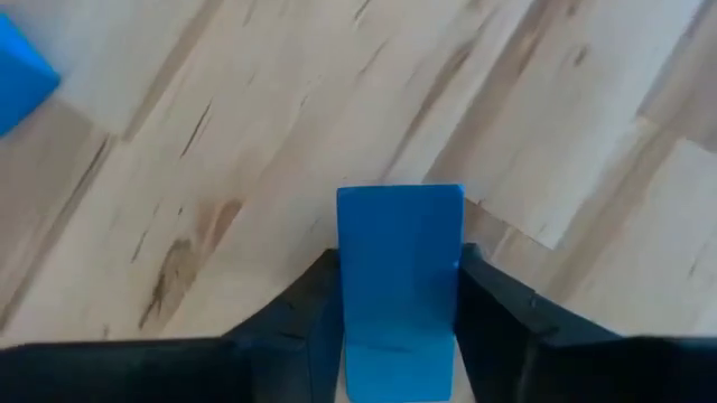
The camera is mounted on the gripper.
<question>How much distance separates the camera from the spot at (394, 96)? Give it in cm. Reply in plain English.</question>
<answer>The spot at (394, 96) has a depth from the camera of 11.6 centimeters.</answer>
<question>need distance the spot at (614, 239) to the spot at (504, 247)
Give it in cm. Reply in plain English.</question>
<answer>A straight line from the spot at (614, 239) to the spot at (504, 247) would be 3.3 centimeters long.</answer>
<question>distance from camera to the spot at (614, 239)? Give it in cm. Reply in plain English.</question>
<answer>Measured from the camera, the spot at (614, 239) is 10.9 centimeters away.</answer>
